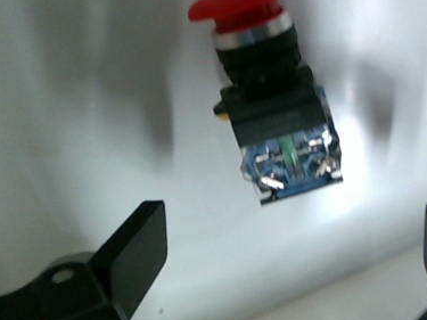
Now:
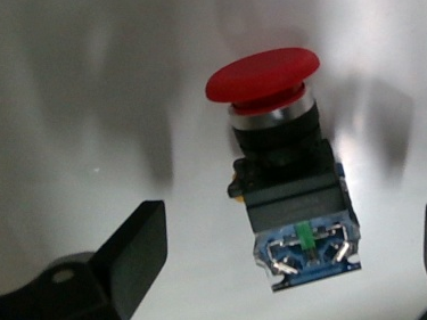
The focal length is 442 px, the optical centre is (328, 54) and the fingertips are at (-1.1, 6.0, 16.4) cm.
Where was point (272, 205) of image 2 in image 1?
[255, 121]
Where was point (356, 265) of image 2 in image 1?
[339, 179]
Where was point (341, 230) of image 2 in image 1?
[322, 145]
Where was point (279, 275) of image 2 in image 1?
[267, 190]
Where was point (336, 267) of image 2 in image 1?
[319, 180]
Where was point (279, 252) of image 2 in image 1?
[265, 167]
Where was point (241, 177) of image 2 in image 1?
[227, 99]
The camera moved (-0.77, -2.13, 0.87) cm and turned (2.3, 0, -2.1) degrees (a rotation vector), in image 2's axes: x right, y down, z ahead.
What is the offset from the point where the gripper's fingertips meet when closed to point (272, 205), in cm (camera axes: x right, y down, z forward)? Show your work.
In image 1: (255, 121)
Lens distortion: small
Without the rotation = (255, 121) rotated by (-2.3, 0, 2.1) degrees = (252, 137)
Parallax in y = 137 − 205 = -68 px
Pixels from centre = 137 − 54 = 83 px
Depth = (focal length × move down − pixels from centre × move ahead) / parallax = (442 × (-2.13) − 83 × 0.87) / (-68) = (-941.46 − 72.21) / (-68) = -1013.67 / (-68) = 14.9 cm
Right of the camera = (x − centre x) × depth / focal length = (272 − 328) × 14.9 / 442 = -1.9 cm
Down from the camera = (y − centre y) × depth / focal length = (205 − 54) × 14.9 / 442 = 5.1 cm
Offset = (right, down, depth) − fingertips = (-1.9, 5.1, 14.9) − (-1.1, 6.0, 16.4) = (-0.8, -0.9, -1.5) cm
Between the fingers? maybe
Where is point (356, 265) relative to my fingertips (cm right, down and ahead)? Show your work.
In image 1: (339, 179)
Lens distortion: small
Without the rotation = (339, 179) rotated by (-2.3, 0, 2.1) degrees = (334, 199)
Parallax in y = 199 − 265 = -66 px
Pixels from centre = 199 − 54 = 145 px
Depth = (focal length × move down − pixels from centre × move ahead) / parallax = (442 × (-2.13) − 145 × 0.87) / (-66) = (-941.46 − 126.15) / (-66) = -1067.61 / (-66) = 16.2 cm
Right of the camera = (x − centre x) × depth / focal length = (356 − 328) × 16.2 / 442 = 1.0 cm
Down from the camera = (y − centre y) × depth / focal length = (265 − 54) × 16.2 / 442 = 7.7 cm
Offset = (right, down, depth) − fingertips = (1.0, 7.7, 16.2) − (-1.1, 6.0, 16.4) = (2.1, 1.7, -0.2) cm
Between the fingers? no
